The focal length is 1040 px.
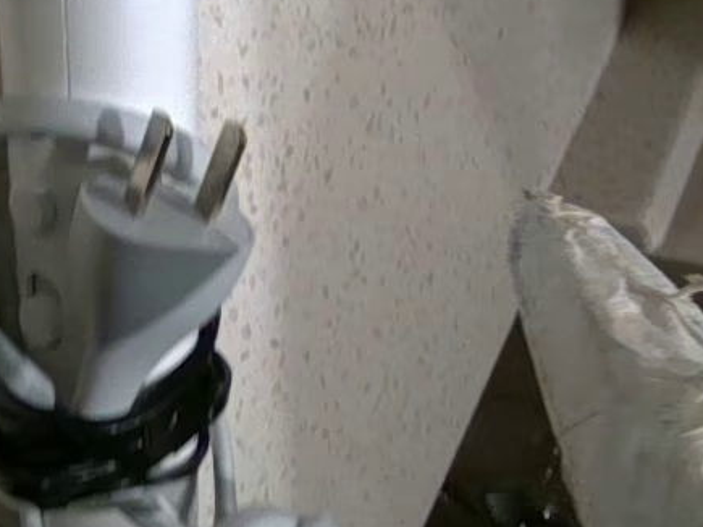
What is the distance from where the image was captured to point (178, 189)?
17.2cm

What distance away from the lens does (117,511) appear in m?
0.19

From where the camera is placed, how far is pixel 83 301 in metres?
0.17

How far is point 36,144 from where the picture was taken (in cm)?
17.3
